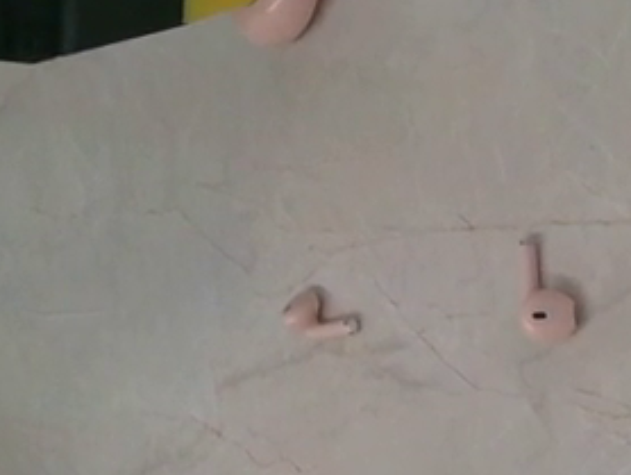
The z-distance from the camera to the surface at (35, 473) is 18.9 inches.
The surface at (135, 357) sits 16.5 inches from the camera.
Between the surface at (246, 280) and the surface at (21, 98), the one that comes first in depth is the surface at (246, 280).
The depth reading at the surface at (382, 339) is 12.0 inches.
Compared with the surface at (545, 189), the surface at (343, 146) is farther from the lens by 2.8 inches.
